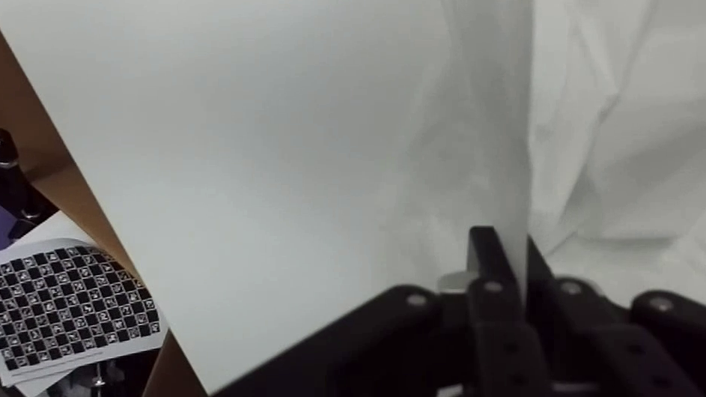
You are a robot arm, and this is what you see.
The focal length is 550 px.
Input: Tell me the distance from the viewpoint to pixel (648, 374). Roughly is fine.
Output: Approximately 0.09 meters.
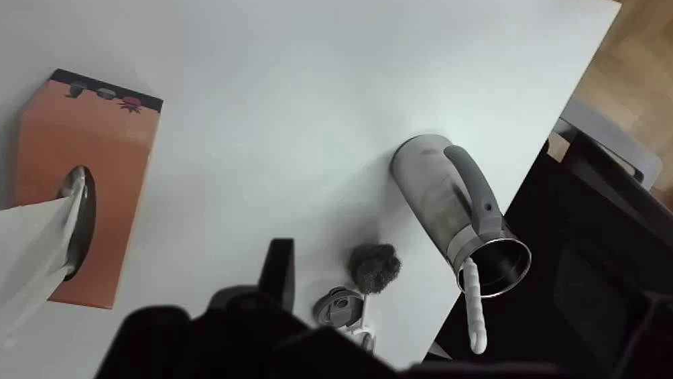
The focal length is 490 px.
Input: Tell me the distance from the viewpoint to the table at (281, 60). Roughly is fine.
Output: Approximately 0.60 meters.
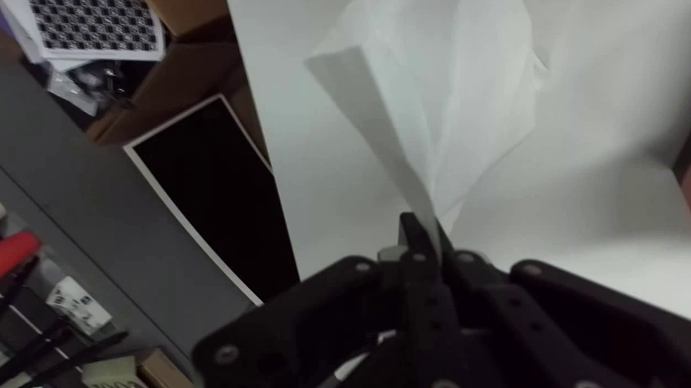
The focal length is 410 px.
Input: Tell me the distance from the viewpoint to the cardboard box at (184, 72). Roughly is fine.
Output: Approximately 1.08 meters.
